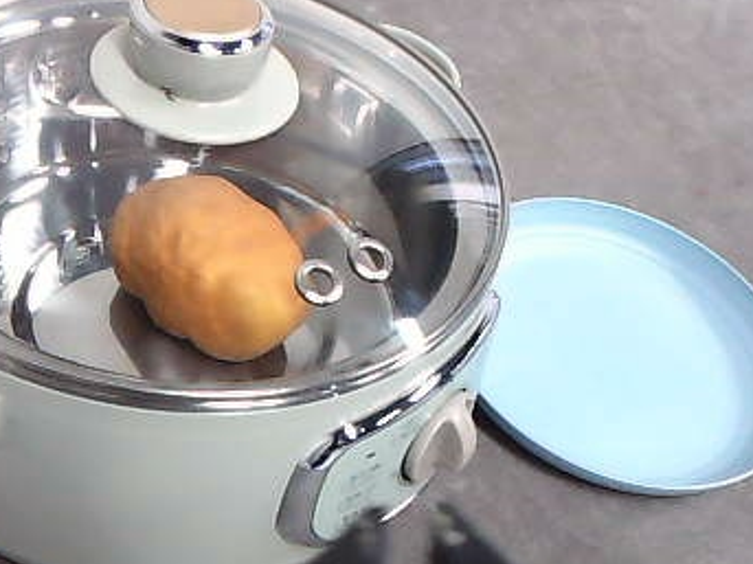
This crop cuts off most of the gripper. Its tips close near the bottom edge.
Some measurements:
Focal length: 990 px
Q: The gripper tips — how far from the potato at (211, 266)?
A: 26.3 centimeters.
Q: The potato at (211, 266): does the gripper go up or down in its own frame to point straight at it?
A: Down.
